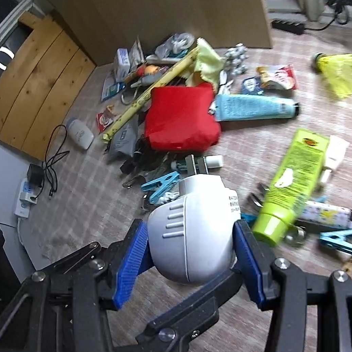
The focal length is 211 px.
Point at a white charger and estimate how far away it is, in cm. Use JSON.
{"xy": [193, 242], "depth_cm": 10.5}
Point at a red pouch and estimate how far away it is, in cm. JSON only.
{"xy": [181, 120], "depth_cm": 27.0}
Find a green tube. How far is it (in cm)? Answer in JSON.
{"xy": [291, 180], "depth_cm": 19.3}
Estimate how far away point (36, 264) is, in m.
0.406
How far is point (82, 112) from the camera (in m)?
0.498
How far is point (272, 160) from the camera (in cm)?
24.1
